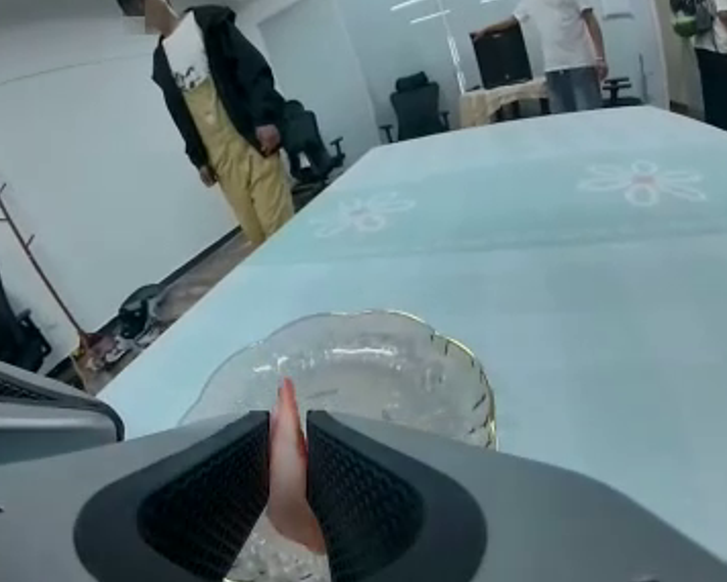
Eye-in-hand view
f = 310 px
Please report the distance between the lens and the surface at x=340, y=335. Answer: Approximately 19.4 cm.
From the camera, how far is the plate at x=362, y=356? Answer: It's roughly 17.8 cm from the lens.
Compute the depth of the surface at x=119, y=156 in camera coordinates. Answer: The depth is 178.2 cm.
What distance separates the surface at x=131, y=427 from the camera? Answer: Around 18.1 cm.
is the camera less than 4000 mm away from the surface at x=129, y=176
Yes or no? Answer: yes
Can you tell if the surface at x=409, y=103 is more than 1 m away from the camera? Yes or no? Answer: yes
